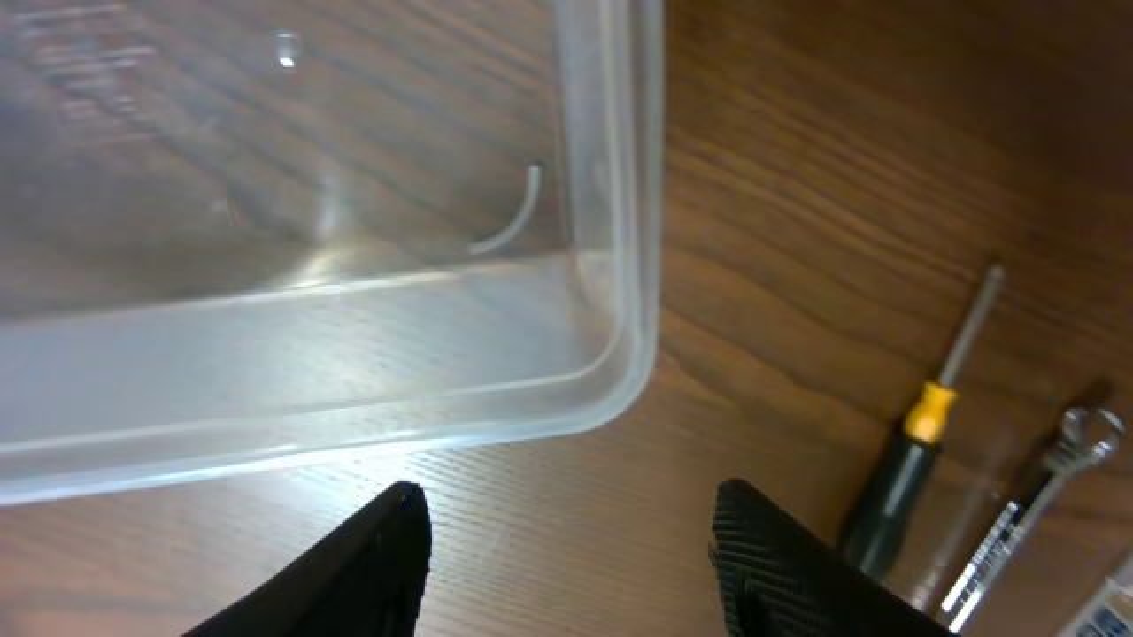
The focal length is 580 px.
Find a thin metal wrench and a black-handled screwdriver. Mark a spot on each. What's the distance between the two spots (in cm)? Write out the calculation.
Thin metal wrench: pixel (1071, 453), depth ≈ 25.1 cm
Black-handled screwdriver: pixel (871, 538), depth ≈ 24.2 cm
Gap in the image plane ≈ 9.9 cm
Depth gap = 25.1 - 24.2 = 0.9 cm
Total distance = √(gap in the image plane² + depth gap²) = √(9.9² + 0.9²) = 9.9 cm
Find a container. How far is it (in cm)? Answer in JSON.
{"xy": [331, 184], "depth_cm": 20.0}
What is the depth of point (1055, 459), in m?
0.252
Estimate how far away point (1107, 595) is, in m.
0.280
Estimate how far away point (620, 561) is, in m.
0.261
